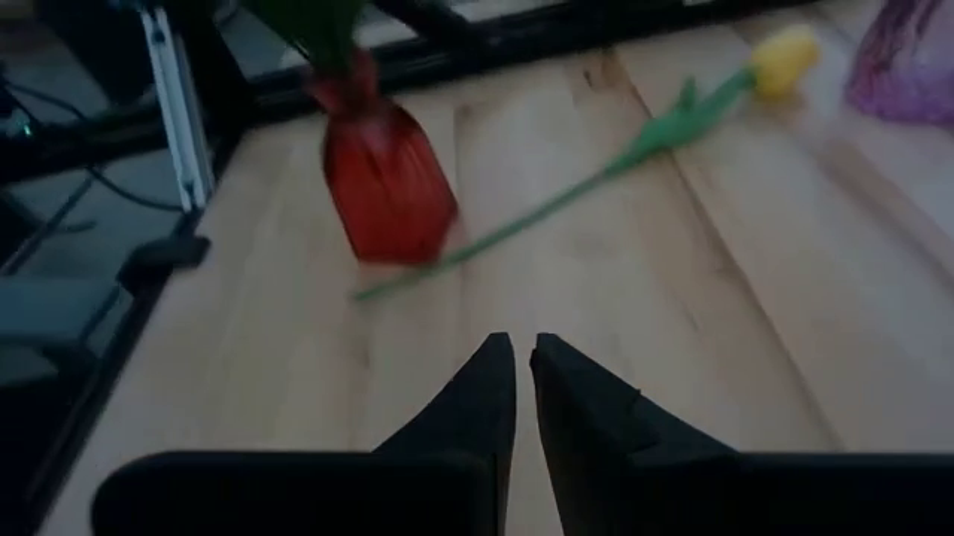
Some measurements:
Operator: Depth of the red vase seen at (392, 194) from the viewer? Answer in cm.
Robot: It's roughly 25.0 cm from the lens.
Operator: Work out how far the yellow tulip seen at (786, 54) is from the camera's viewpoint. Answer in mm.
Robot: I'd estimate 297 mm.
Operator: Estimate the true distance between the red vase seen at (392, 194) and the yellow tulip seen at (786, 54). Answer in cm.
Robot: About 25.7 cm.
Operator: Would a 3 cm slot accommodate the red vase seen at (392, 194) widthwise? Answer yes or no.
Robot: no
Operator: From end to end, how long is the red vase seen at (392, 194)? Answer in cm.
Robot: Somewhere around 10.3 cm.
